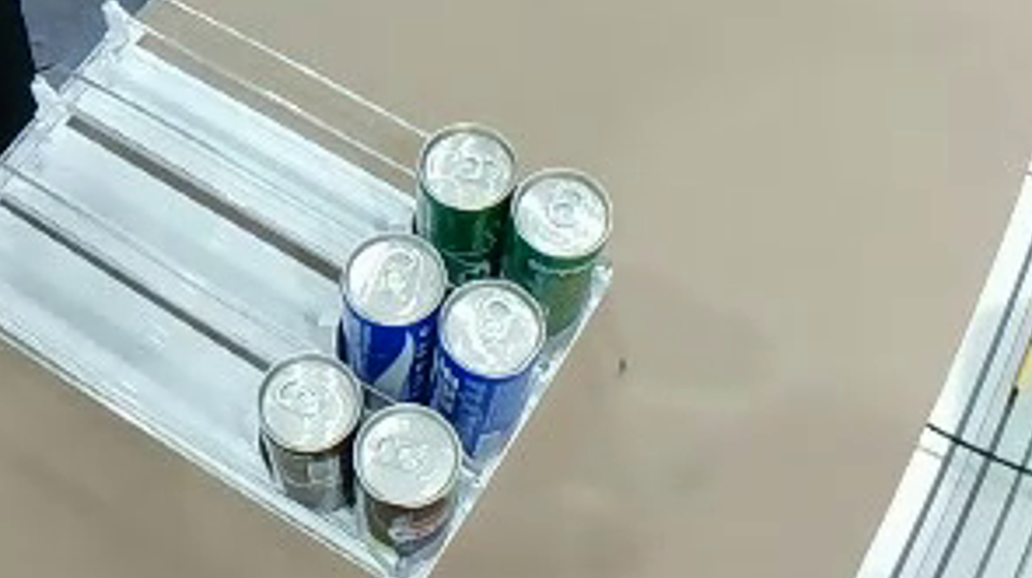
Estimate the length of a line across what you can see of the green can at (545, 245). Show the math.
Real size: about 4.4 cm
Edge pixels: (512, 235), (595, 262)
Size in pixels = sqrt((595 - 512)^2 + (262 - 235)^2) = 87 px
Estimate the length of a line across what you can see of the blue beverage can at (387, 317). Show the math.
Real size: about 4.4 cm
Edge pixels: (345, 315), (436, 320)
Size in pixels = sqrt((436 - 345)^2 + (320 - 315)^2) = 91 px
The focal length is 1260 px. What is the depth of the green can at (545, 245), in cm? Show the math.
Depth = focal length * real size / size in pixels = 1260 * 4.4 / 87 = 63.7 cm
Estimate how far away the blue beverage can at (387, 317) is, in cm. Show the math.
Depth = focal length * real size / size in pixels = 1260 * 4.4 / 91 = 60.9 cm
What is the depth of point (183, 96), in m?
0.82
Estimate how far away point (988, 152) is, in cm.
80.9
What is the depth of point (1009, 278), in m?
0.92
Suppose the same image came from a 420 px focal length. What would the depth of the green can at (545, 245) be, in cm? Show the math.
Depth = focal length * real size / size in pixels = 420 * 4.4 / 87 = 21.2 cm
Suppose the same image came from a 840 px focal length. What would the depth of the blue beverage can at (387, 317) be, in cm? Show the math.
Depth = focal length * real size / size in pixels = 840 * 4.4 / 91 = 40.6 cm
